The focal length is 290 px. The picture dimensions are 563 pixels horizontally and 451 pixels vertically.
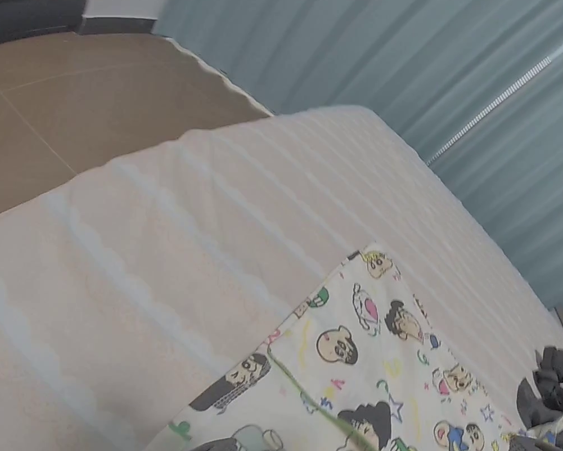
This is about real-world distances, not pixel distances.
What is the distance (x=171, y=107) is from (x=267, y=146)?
93.2 centimetres

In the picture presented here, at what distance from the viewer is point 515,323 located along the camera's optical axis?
55.8 centimetres

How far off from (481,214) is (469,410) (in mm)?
1282

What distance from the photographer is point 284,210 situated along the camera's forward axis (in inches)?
13.96

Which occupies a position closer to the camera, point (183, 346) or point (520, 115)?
point (183, 346)

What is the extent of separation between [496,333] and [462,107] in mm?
1063

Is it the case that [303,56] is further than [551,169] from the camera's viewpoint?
Yes

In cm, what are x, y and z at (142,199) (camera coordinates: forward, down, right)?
(26.2, -2.6, -12.2)

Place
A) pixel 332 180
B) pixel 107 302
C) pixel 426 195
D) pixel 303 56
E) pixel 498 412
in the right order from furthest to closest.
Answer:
1. pixel 303 56
2. pixel 426 195
3. pixel 332 180
4. pixel 498 412
5. pixel 107 302

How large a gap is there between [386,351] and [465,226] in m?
0.766

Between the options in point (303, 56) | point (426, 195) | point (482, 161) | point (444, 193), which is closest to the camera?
point (426, 195)

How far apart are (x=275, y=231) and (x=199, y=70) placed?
159.5 cm

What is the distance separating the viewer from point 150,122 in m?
1.057

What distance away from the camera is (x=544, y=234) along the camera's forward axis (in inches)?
44.13

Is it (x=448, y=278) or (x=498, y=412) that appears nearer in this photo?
(x=498, y=412)

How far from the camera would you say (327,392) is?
0.674 feet

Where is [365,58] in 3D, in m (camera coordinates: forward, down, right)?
(1.250, -0.776, 0.332)

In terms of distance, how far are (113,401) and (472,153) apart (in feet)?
4.818

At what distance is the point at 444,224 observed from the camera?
2.267 feet

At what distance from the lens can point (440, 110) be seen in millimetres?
1167

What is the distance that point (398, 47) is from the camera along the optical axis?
116.2 cm

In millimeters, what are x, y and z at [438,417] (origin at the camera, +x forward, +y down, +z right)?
(230, 200, 158)

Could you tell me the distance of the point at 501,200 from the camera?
117.4cm
